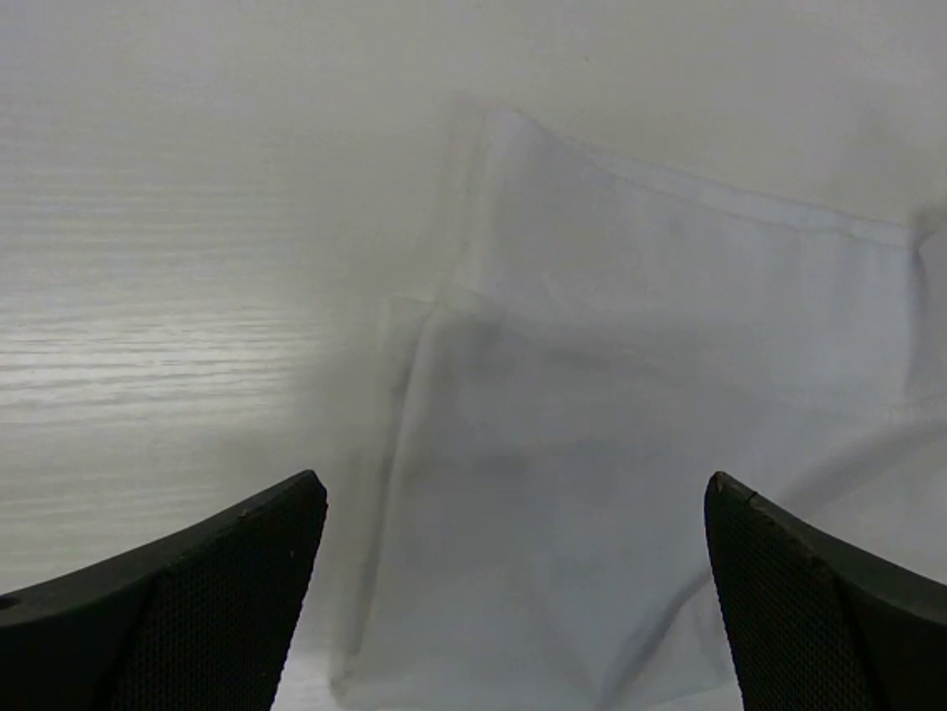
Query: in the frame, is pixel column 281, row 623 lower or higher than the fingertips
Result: Lower.
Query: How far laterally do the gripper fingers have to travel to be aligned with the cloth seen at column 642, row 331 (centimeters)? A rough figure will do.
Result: Right by 5 centimeters.
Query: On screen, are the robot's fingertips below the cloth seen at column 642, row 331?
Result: Yes.
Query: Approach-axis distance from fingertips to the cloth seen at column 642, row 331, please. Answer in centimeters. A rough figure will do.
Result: Around 10 centimeters.
